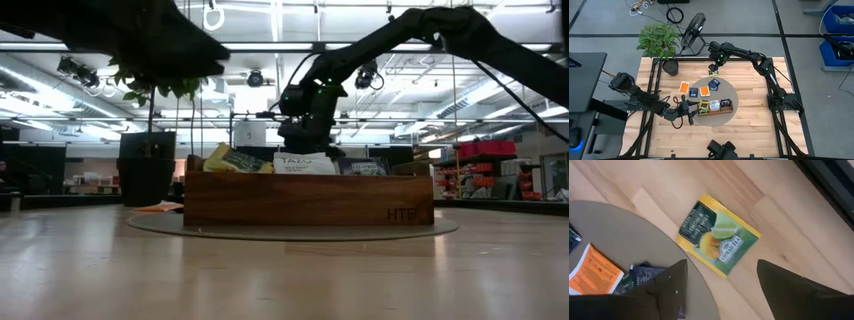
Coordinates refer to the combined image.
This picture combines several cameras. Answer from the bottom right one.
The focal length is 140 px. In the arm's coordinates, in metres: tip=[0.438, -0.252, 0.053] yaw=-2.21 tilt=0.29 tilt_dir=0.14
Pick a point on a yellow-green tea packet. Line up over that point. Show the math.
Yellow-green tea packet: pixel (718, 243)
Going straight down, the gripper lands at: (729, 250)
Error right in the image ≈ -0.012 m
Error up in the image ≈ 0.007 m
Image right, in the arm's axes = (cos(yaw), sin(yaw)) = (cos(-2.21), sin(-2.21)) = (-0.597, -0.803)
Image up, in the arm's axes = (-sin(yaw), cos(yaw)) = (0.803, -0.597)
Move = error right × image right + error up × image up = -0.012 × (-0.597, -0.803) + 0.007 × (0.803, -0.597) = (0.013, 0.005) m
New position = tip + move = (0.438, -0.252) + (0.013, 0.005) = (0.451, -0.247) m
Distance to move = √(0.013² + 0.005²) = 0.014 m
Lined up before moving (within 0.02 m)? 0.014 < 0.02, so yes
